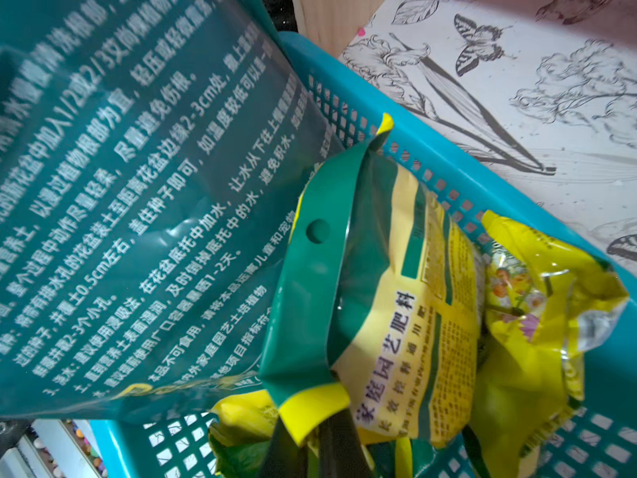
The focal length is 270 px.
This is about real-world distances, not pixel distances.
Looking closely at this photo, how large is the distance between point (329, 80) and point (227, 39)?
141 millimetres

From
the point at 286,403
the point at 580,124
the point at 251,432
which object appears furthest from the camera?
the point at 580,124

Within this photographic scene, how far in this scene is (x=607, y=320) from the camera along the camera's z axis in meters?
0.107

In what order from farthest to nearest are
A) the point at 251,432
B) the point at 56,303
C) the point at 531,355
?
the point at 251,432
the point at 531,355
the point at 56,303

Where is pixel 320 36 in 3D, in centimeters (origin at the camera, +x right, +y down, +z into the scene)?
(0.2, -21.7, 30.4)

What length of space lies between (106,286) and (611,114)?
43.7 cm

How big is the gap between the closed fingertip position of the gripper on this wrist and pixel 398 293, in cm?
4.2

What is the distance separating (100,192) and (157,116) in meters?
0.029

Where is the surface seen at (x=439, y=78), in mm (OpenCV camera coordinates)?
(145, -179, 319)

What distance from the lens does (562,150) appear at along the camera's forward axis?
0.270 metres

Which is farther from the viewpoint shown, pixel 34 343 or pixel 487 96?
pixel 487 96

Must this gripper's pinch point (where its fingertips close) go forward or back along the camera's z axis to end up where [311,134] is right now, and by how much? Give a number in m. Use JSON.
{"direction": "forward", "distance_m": 0.023}

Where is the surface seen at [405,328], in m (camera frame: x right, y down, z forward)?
(0.031, 0.030, 0.097)

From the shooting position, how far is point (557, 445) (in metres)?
0.153

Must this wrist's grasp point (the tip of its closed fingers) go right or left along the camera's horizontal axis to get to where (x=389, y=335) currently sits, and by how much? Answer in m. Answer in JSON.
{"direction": "right", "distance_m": 0.025}

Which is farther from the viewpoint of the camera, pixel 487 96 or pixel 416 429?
pixel 487 96

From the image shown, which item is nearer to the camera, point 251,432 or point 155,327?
point 155,327

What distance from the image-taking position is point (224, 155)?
0.093 m

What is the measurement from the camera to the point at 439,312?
11.0cm

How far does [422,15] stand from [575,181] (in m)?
0.268

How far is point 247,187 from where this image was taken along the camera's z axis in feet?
0.326

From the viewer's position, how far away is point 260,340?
0.419ft

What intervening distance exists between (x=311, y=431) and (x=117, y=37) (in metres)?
0.109

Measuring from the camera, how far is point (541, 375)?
0.388ft

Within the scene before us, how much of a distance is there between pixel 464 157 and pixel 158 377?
0.199 meters

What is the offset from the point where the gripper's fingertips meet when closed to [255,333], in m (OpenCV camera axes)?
(-0.030, -0.008, 0.030)

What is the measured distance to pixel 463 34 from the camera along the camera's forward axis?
0.333 metres
